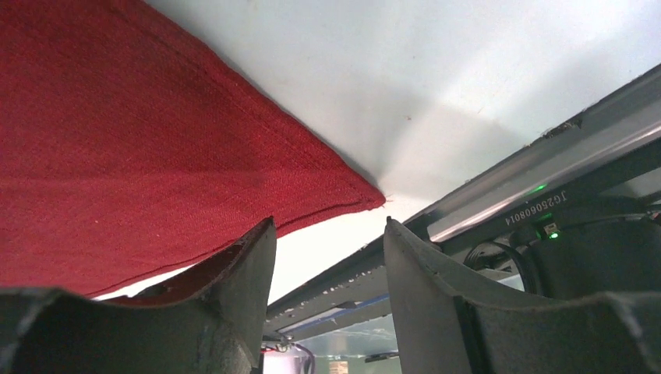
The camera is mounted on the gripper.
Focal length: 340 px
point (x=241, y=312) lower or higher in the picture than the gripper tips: Lower
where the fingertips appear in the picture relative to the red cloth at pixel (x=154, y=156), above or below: Below
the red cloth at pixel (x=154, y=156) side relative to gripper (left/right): Left
